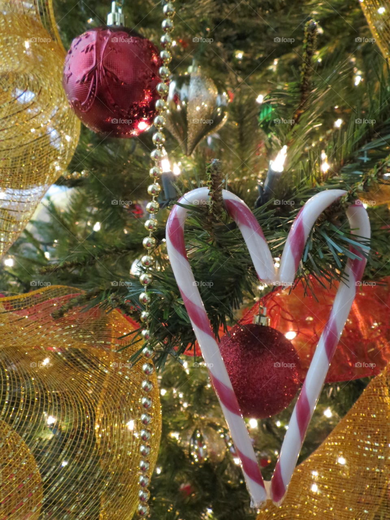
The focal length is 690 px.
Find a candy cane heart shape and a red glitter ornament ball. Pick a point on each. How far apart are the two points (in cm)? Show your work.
Candy cane heart shape: pixel (276, 278), depth ≈ 30.6 cm
Red glitter ornament ball: pixel (112, 81), depth ≈ 35.8 cm
Difference across the image ≈ 12.8 cm
Depth difference = 35.8 - 30.6 = 5.2 cm
Straight-line distance = √(difference across the image² + depth difference²) = √(12.8² + 5.2²) = 13.8 cm
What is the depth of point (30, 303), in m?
0.369
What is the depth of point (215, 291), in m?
0.353
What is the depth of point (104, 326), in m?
0.375
